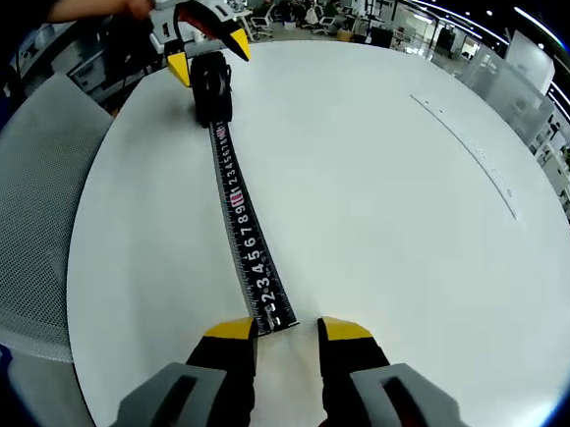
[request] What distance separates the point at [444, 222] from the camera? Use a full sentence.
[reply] In camera coordinates, the point at [444, 222] has a depth of 16.4 centimeters.
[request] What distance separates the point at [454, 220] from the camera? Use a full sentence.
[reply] In camera coordinates, the point at [454, 220] has a depth of 16.6 centimeters.
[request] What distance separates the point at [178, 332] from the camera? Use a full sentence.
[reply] In camera coordinates, the point at [178, 332] has a depth of 11.8 centimeters.
